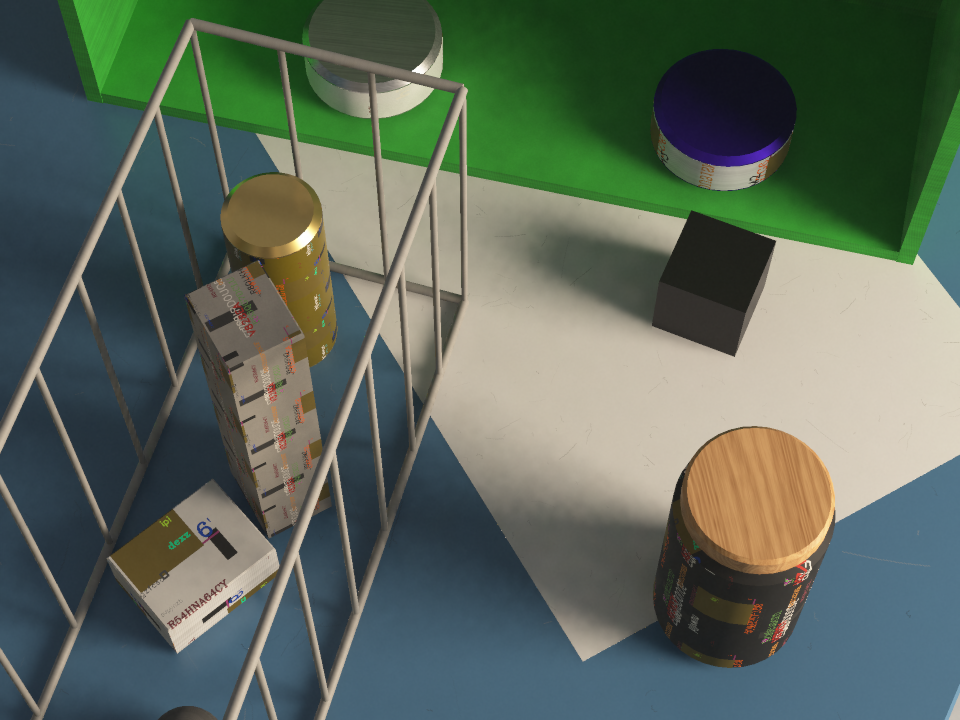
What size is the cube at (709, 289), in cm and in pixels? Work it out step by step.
Physical span ≈ 7.1 cm
Endpoints: (691, 339), (733, 225)
Apparent span = sqrt((733 - 691)^2 + (339 - 225)^2) = 121 px
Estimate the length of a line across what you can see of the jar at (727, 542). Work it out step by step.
Physical span ≈ 7.6 cm
Endpoints: (666, 527), (819, 566)
Apparent span = sqrt((819 - 666)^2 + (566 - 527)^2) = 158 px
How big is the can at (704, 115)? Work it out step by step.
Physical span ≈ 8.4 cm
Endpoints: (653, 102), (791, 137)
Apparent span = sqrt((791 - 653)^2 + (137 - 102)^2) = 142 px
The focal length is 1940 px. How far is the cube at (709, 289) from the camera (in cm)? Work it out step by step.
Distance from the camera = focal length * physical span / apparent span = 1940 * 7.1 / 121 = 113.8 cm
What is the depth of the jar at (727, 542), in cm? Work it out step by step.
Distance from the camera = focal length * physical span / apparent span = 1940 * 7.6 / 158 = 93.3 cm
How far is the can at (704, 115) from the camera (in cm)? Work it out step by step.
Distance from the camera = focal length * physical span / apparent span = 1940 * 8.4 / 142 = 114.8 cm
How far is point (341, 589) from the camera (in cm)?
105.0
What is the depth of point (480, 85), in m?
1.20
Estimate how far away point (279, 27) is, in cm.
121.7
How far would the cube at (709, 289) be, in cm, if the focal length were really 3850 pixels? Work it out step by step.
Distance from the camera = focal length * physical span / apparent span = 3850 * 7.1 / 121 = 225.9 cm
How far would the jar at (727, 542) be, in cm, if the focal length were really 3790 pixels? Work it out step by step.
Distance from the camera = focal length * physical span / apparent span = 3790 * 7.6 / 158 = 182.3 cm
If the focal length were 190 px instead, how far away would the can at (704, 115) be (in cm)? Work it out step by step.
Distance from the camera = focal length * physical span / apparent span = 190 * 8.4 / 142 = 11.2 cm
